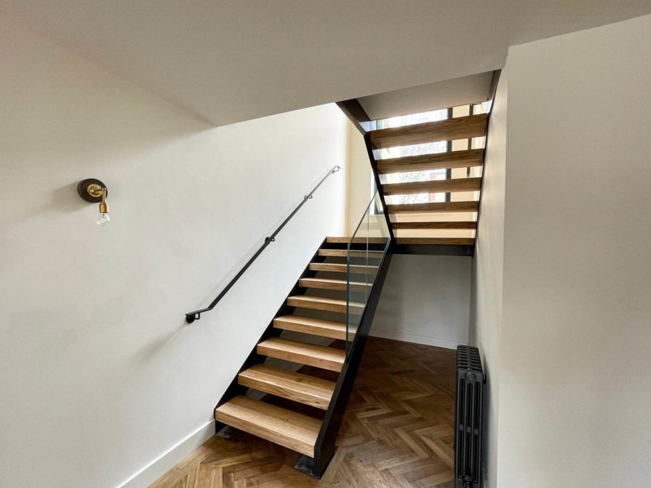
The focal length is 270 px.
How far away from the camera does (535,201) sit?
119 centimetres

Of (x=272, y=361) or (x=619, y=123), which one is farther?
(x=272, y=361)

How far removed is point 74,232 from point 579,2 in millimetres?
2241

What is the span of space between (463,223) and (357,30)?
94.8 inches

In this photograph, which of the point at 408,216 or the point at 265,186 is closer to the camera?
the point at 265,186

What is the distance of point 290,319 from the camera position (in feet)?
9.01

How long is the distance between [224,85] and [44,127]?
823mm

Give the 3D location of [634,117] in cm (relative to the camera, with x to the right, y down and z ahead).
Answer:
(118, -48, 107)

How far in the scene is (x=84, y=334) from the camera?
1332 mm

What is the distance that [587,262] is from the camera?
1.13 m

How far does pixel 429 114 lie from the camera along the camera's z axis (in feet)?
9.73

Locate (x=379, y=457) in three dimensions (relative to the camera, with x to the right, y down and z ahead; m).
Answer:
(0.39, 1.54, 1.93)

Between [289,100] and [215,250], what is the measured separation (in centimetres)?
122

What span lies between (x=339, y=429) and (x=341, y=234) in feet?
9.87

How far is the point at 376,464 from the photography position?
73.6 inches

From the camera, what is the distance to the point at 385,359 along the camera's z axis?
12.2 feet

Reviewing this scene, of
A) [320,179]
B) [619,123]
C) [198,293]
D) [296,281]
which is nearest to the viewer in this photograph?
[619,123]

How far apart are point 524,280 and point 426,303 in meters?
3.33

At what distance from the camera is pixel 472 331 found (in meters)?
3.21

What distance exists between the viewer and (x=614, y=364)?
109cm

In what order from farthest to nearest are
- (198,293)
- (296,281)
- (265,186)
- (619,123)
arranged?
(296,281) → (265,186) → (198,293) → (619,123)

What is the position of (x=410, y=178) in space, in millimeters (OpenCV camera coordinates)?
(910, -697, 2926)

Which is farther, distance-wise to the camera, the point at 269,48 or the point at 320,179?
the point at 320,179
